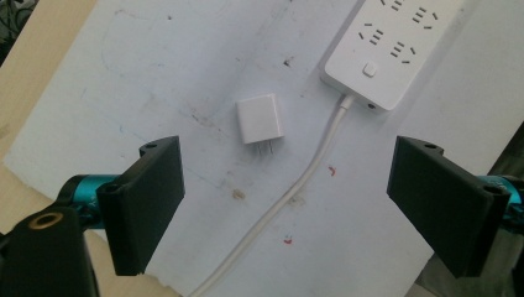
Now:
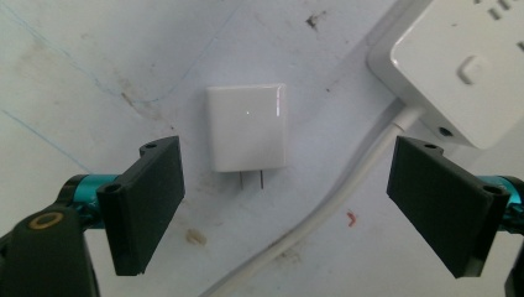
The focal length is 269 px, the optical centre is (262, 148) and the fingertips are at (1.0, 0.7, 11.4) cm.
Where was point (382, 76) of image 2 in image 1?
[330, 83]
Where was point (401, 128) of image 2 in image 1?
[345, 108]
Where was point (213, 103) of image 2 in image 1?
[239, 109]
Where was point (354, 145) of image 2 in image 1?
[323, 124]
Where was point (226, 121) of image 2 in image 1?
[247, 117]
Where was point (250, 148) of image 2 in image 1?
[261, 129]
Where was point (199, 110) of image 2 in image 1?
[233, 117]
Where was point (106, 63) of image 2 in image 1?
[184, 101]
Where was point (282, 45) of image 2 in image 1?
[273, 77]
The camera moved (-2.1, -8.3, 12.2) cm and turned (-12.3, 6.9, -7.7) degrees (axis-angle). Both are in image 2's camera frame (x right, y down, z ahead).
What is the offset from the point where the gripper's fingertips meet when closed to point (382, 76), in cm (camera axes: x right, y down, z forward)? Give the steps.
Same point in image 1: (330, 83)
Lens distortion: small
Without the rotation = (330, 83) rotated by (12.3, -6.9, 7.7) degrees = (313, 29)
Disparity in x = 313 - 382 = -69 px
Pixels from centre = 313 - 262 = 51 px
Depth = (focal length × move right - pixels from centre × move ahead) / disparity = (269 × (-2.1) - 51 × 12.2) / (-69) = (-564.9 - 622.2) / (-69) = -1187.1 / (-69) = 17.2 cm
Right of the camera = (x - centre x) × depth / focal length = (382 - 262) × 17.2 / 269 = 7.7 cm
Down from the camera = (y - centre y) × depth / focal length = (76 - 148) × 17.2 / 269 = -4.6 cm
Offset = (right, down, depth) - fingertips = (7.7, -4.6, 17.2) - (1.0, 0.7, 11.4) = (6.7, -5.3, 5.8) cm
Between the fingers? no
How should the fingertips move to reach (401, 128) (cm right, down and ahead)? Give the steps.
Same point in image 1: (345, 108)
Lens distortion: small
Without the rotation = (345, 108) rotated by (12.3, -6.9, 7.7) degrees = (323, 58)
Disparity in x = 323 - 401 = -78 px
Pixels from centre = 323 - 262 = 61 px
Depth = (focal length × move right - pixels from centre × move ahead) / disparity = (269 × (-2.1) - 61 × 12.2) / (-78) = (-564.9 - 744.2) / (-78) = -1309.1 / (-78) = 16.8 cm
Right of the camera = (x - centre x) × depth / focal length = (401 - 262) × 16.8 / 269 = 8.7 cm
Down from the camera = (y - centre y) × depth / focal length = (128 - 148) × 16.8 / 269 = -1.2 cm
Offset = (right, down, depth) - fingertips = (8.7, -1.2, 16.8) - (1.0, 0.7, 11.4) = (7.7, -1.9, 5.4) cm
Between the fingers? no
